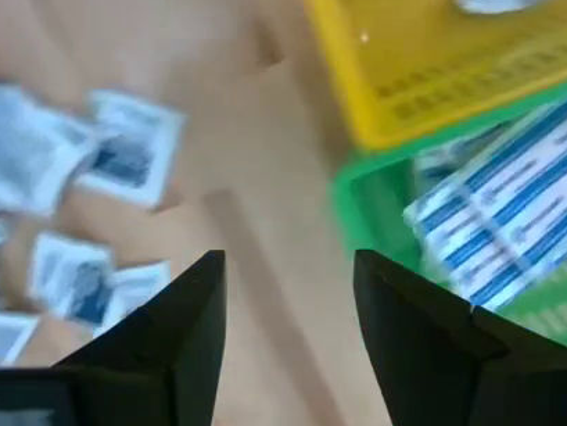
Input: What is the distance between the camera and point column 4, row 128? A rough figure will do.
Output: 19 cm
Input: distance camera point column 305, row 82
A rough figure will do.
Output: 21 cm
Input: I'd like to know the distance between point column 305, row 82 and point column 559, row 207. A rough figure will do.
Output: 12 cm
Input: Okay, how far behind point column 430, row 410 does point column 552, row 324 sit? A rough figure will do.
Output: 14 cm
